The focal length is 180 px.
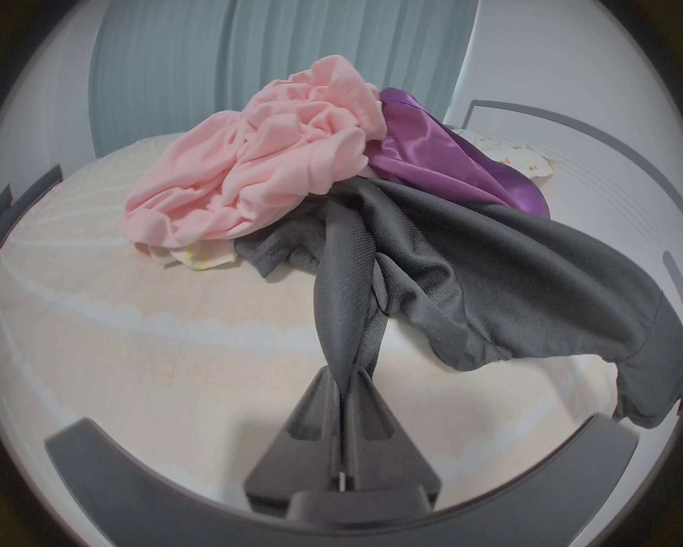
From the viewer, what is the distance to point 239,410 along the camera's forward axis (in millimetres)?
64

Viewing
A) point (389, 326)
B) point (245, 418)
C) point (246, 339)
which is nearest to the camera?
point (245, 418)

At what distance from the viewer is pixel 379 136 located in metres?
0.10

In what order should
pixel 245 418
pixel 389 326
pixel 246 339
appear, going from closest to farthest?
pixel 245 418 → pixel 246 339 → pixel 389 326

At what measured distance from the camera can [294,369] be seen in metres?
0.08

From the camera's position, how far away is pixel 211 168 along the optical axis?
0.10m

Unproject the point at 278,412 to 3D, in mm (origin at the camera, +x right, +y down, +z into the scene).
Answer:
(-27, 61, 67)

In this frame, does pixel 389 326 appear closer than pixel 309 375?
No

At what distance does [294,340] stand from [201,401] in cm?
5.5

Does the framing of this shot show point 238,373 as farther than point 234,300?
No

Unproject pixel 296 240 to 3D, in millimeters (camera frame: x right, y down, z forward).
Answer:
(-27, -20, 110)

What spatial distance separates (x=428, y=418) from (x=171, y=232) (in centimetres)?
18.4

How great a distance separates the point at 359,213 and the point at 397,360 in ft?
0.29

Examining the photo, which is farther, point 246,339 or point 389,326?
point 389,326

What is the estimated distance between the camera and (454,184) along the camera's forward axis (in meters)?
0.10

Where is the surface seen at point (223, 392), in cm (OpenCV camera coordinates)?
(-5.3, 5.5, 6.6)

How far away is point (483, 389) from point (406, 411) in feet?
0.19

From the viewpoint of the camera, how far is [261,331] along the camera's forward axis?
0.304 ft

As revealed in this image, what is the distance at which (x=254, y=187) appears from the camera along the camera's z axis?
0.09 m

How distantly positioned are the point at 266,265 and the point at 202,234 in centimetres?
4.6

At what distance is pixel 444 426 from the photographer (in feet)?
0.23

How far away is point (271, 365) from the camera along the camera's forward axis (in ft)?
0.27
